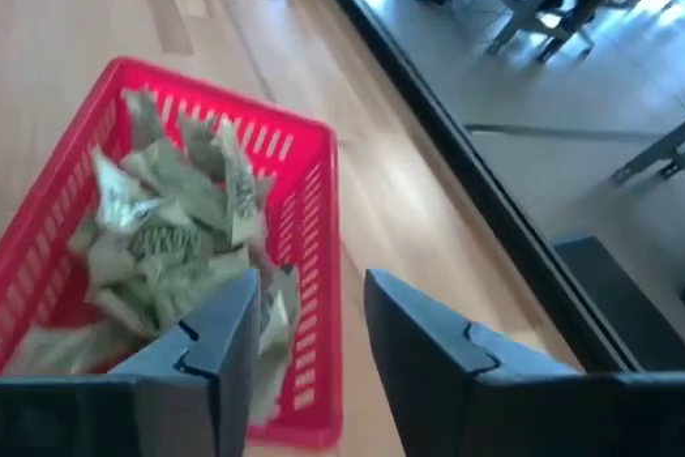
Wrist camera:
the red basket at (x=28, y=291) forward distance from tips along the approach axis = 2.4 cm
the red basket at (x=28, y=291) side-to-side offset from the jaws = left: 9.3 cm
